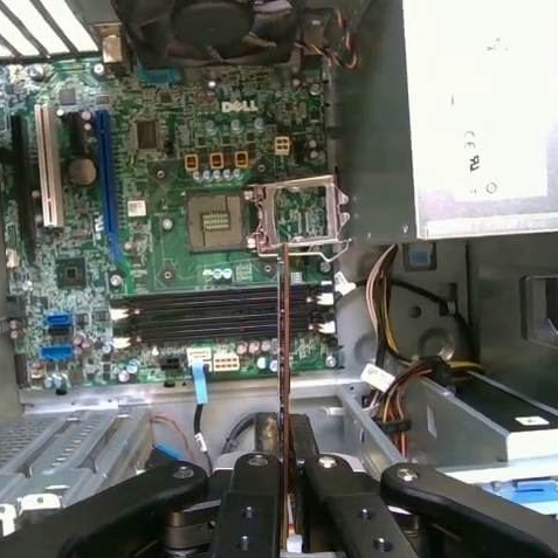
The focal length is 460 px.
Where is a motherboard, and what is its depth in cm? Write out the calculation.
Position in the image: (151, 199)
Edge pixels: (3, 228), (339, 215)
Size in pixels = √((339 − 3)² + (228 − 215)²) = 336 px
True size ≈ 24.6 cm
Distance from the camera = focal length × true size ÷ size in pixels = 460 × 24.6 ÷ 336 = 33.7 cm
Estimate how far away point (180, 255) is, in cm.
34.6
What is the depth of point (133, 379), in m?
0.350
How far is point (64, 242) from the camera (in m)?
0.343
